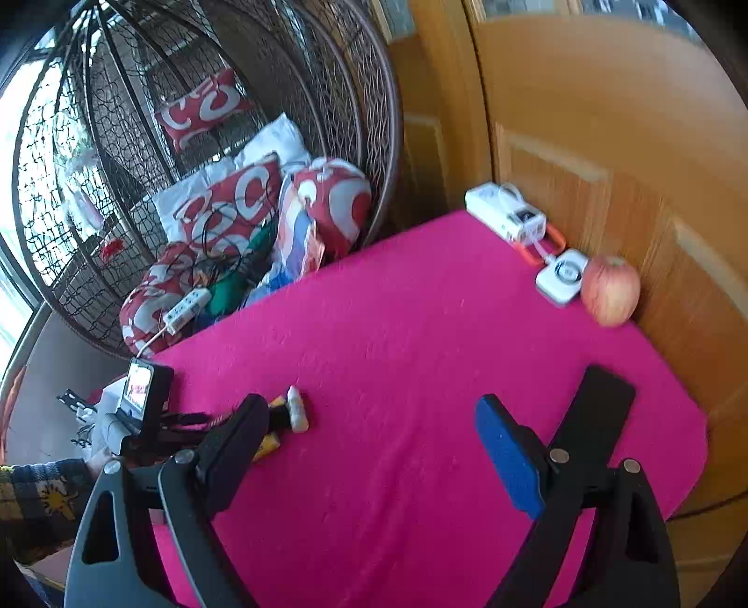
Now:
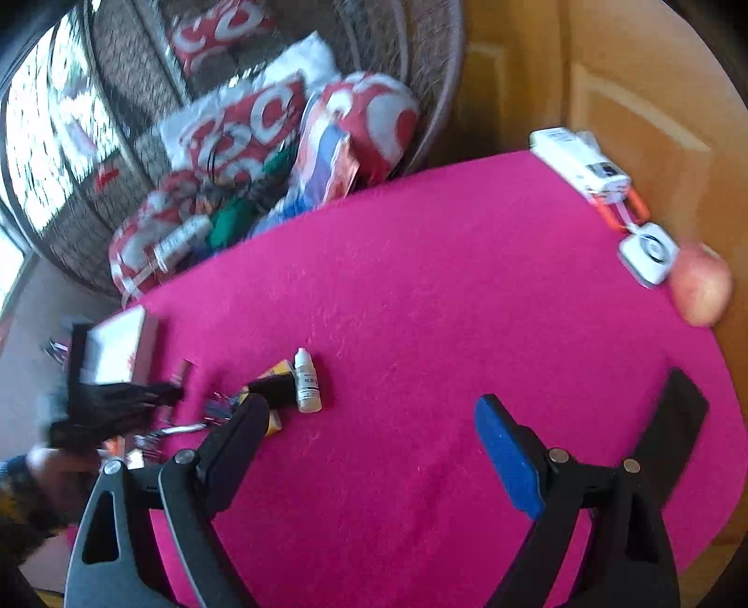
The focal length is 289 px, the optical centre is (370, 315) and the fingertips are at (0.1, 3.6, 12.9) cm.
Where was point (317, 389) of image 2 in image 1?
[305, 414]
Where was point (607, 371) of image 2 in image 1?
[531, 375]
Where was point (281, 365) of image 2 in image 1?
[277, 400]
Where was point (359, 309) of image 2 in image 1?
[334, 354]
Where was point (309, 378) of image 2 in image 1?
[298, 406]
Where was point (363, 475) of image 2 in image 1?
[340, 476]
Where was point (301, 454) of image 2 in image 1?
[293, 466]
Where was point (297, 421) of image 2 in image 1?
[289, 440]
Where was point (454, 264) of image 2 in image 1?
[403, 313]
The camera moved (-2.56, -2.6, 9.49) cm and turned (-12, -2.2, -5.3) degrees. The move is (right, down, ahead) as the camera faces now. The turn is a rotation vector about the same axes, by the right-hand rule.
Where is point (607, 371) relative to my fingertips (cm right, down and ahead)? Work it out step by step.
In image 1: (531, 375)
Lens distortion: too large to triangulate
Depth by eye ≈ 19.2 cm
Right of the camera ≈ 21.4 cm
Down from the camera ≈ 5.0 cm
Offset = (right, down, depth) − fingertips = (21.4, 5.0, 19.2) − (0.1, 3.6, 12.9) = (21.3, 1.4, 6.3) cm
Would closing now pinch that exact spot? no
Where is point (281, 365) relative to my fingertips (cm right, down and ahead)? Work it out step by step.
In image 1: (277, 400)
Lens distortion: too large to triangulate
Depth by eye ≈ 27.3 cm
Right of the camera ≈ -8.8 cm
Down from the camera ≈ 5.0 cm
Offset = (right, down, depth) − fingertips = (-8.8, 5.0, 27.3) − (0.1, 3.6, 12.9) = (-8.9, 1.4, 14.4) cm
Would closing now pinch that exact spot? no
